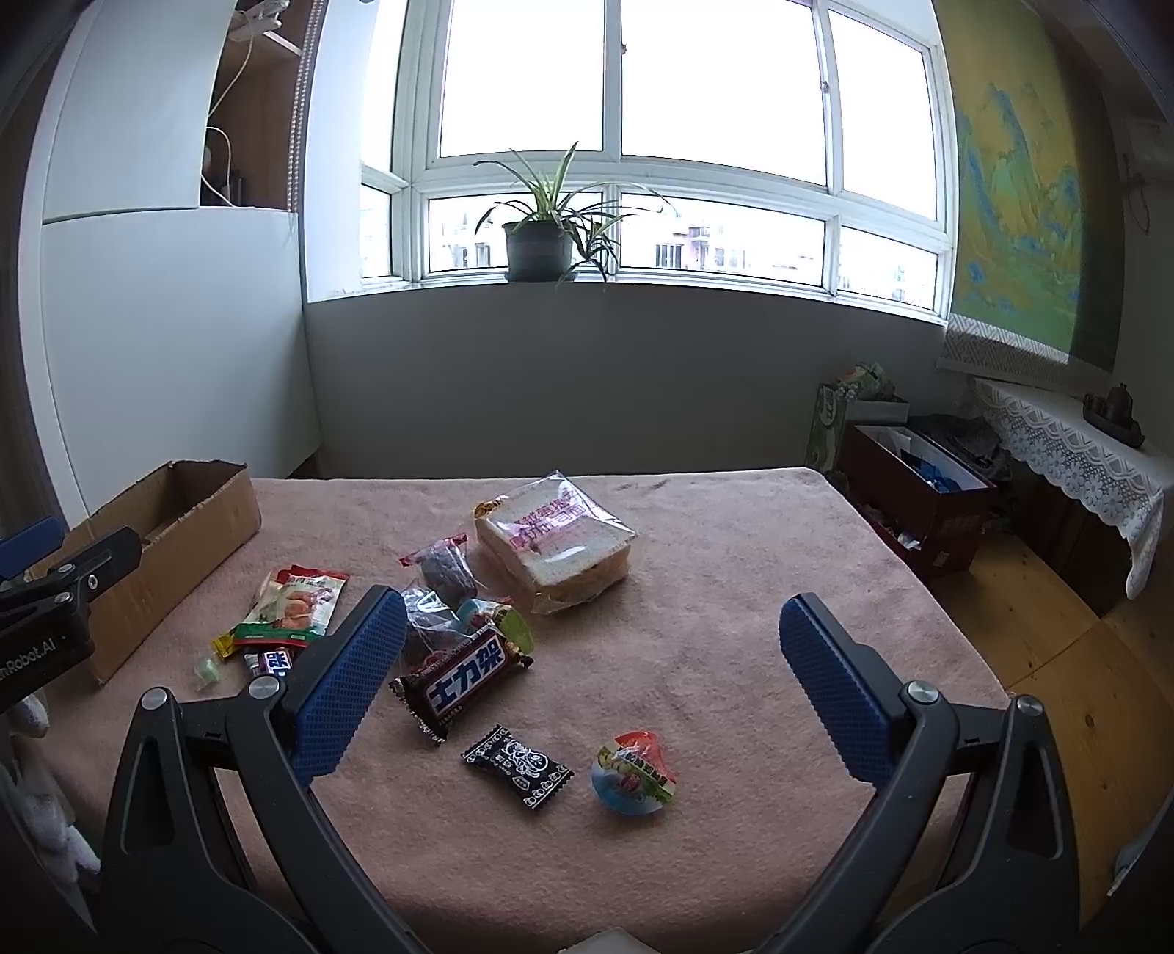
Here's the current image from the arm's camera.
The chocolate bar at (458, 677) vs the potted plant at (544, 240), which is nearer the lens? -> The chocolate bar.
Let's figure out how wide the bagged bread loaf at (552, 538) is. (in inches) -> 3.3 inches.
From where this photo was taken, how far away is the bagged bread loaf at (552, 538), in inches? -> 12.5 inches.
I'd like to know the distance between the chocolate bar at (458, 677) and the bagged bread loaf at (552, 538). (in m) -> 0.127 meters.
